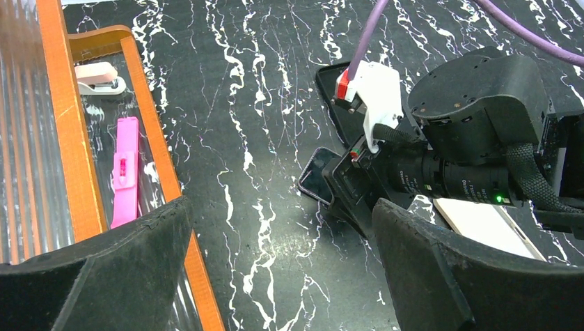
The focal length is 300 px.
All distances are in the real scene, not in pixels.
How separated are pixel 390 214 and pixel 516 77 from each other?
0.405ft

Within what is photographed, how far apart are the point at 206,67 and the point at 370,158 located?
0.325 metres

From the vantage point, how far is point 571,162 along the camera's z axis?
193 millimetres

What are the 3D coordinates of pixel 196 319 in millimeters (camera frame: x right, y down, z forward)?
(-103, 167, 320)

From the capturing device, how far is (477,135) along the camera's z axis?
19.6 cm

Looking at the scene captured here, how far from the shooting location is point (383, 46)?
0.530 m

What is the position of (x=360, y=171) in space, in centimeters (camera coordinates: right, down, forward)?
(6.7, 0.6, 29.6)

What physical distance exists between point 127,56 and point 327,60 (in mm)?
314

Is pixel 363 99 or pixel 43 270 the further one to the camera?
pixel 363 99

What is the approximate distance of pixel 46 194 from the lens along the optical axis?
36.1 cm

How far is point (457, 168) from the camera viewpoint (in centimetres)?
24.0

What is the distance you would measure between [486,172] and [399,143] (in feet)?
0.258

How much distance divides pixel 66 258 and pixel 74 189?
0.185 metres

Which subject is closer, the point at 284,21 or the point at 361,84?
the point at 361,84

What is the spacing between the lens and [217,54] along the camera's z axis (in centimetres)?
49.3

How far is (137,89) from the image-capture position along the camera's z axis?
1.398ft

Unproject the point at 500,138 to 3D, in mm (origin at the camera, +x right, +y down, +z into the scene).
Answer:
(134, -17, 194)

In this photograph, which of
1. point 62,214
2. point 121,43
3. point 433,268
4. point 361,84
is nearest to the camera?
point 433,268

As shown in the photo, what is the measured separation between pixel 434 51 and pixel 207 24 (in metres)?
0.401

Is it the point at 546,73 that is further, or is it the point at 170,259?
the point at 546,73

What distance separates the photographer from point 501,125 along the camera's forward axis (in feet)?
0.611

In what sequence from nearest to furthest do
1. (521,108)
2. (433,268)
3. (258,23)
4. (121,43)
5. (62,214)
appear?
(433,268) → (521,108) → (62,214) → (121,43) → (258,23)

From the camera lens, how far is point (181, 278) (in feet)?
1.085
